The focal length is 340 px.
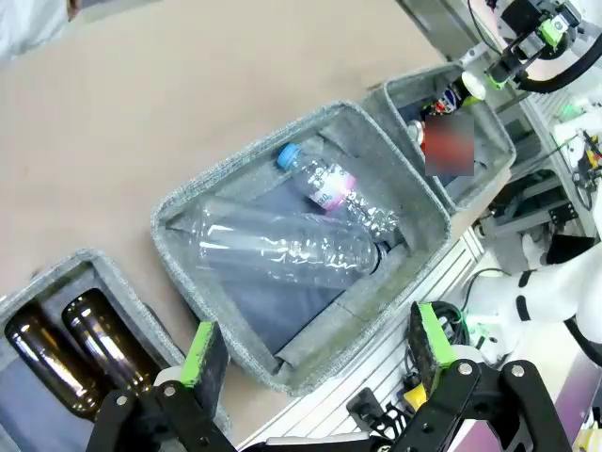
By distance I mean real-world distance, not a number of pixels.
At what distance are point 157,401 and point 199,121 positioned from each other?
1.359 feet

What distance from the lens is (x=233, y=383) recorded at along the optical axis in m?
0.374

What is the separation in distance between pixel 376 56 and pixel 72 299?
0.637 m

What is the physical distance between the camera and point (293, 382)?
349 mm

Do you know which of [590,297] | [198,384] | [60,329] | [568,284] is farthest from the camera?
[568,284]

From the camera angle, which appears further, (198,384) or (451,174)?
(451,174)

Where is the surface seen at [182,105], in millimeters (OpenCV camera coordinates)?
(-167, -176, 435)

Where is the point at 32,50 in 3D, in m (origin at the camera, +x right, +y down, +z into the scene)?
(-0.445, -0.300, 0.374)

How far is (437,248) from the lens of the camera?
430 mm

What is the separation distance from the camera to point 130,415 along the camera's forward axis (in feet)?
0.269

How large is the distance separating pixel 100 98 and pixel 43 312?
11.69 inches

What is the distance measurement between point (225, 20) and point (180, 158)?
0.929 ft

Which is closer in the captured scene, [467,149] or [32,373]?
[32,373]

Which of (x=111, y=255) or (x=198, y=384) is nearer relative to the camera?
(x=198, y=384)

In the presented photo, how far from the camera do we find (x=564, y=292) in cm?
47.6

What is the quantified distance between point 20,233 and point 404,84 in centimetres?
58.2

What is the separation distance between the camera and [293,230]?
1.377 feet

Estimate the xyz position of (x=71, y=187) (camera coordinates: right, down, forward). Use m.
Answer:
(-0.291, -0.055, 0.360)

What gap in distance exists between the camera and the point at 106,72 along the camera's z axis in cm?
41.0

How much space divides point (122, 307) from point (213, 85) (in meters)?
0.331

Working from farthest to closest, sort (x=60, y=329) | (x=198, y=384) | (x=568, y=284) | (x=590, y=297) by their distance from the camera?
(x=568, y=284)
(x=590, y=297)
(x=60, y=329)
(x=198, y=384)

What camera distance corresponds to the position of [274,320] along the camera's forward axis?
39.8cm

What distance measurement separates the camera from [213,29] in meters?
0.486
